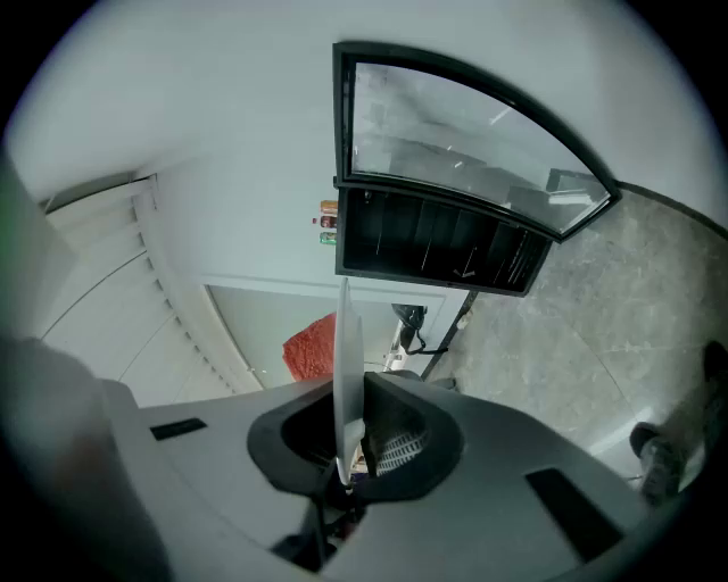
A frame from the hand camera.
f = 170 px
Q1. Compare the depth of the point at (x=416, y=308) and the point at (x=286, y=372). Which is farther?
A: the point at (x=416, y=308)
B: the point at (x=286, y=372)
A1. B: the point at (x=286, y=372)

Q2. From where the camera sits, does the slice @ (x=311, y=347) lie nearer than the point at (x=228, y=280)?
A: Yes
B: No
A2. A: Yes

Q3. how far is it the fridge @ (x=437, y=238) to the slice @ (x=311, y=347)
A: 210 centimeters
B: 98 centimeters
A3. B: 98 centimeters

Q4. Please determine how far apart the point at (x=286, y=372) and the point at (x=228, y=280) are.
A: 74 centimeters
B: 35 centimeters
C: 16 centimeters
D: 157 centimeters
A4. D: 157 centimeters

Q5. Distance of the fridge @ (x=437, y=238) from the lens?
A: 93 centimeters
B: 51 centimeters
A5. A: 93 centimeters

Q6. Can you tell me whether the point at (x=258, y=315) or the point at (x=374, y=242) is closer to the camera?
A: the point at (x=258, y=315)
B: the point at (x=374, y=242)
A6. B: the point at (x=374, y=242)

